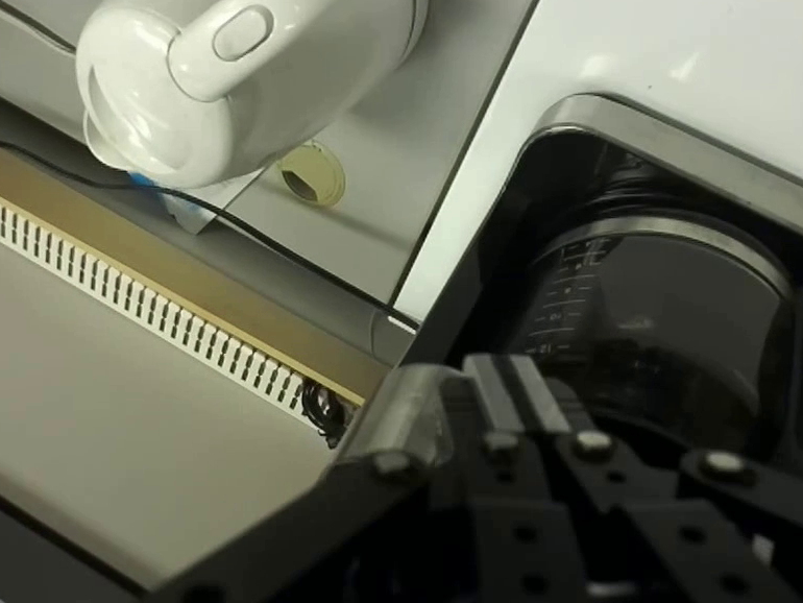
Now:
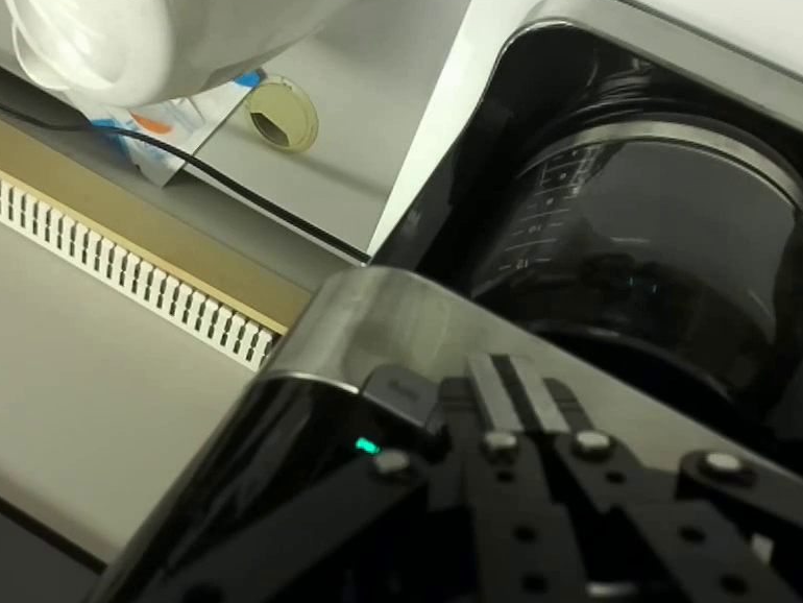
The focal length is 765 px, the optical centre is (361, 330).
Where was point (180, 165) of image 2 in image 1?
[214, 216]
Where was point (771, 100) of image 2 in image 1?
[757, 197]
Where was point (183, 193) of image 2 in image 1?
[214, 240]
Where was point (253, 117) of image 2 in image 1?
[284, 174]
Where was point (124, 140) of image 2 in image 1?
[164, 196]
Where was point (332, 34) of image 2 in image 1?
[360, 107]
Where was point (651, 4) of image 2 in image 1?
[652, 107]
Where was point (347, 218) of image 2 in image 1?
[372, 269]
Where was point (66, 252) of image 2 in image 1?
[109, 300]
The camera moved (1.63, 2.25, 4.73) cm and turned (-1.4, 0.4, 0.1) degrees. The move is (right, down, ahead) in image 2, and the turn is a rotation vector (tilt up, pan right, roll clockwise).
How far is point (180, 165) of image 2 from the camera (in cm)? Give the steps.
Match in image 1: (214, 216)
Lens distortion: small
Without the rotation = (214, 216) rotated by (1.4, -0.4, -0.1) degrees = (208, 197)
Parallax in y = 197 - 165 = 32 px
Pixels from centre = 197 - 330 = -133 px
Depth = (focal length * move down - pixels from centre * move ahead) / parallax = (765 * 2.25 - (-133) * 4.73) / 32 = (1721.25 - (-629.09)) / 32 = 2350.34 / 32 = 73.4 cm
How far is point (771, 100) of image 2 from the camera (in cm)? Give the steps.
Match in image 1: (757, 197)
Lens distortion: small
Without the rotation = (757, 197) rotated by (1.4, -0.4, -0.1) degrees = (752, 177)
Parallax in y = 177 - 100 = 77 px
Pixels from centre = 177 - 330 = -153 px
Depth = (focal length * move down - pixels from centre * move ahead) / parallax = (765 * 2.25 - (-153) * 4.73) / 77 = (1721.25 - (-723.69)) / 77 = 2444.94 / 77 = 31.8 cm
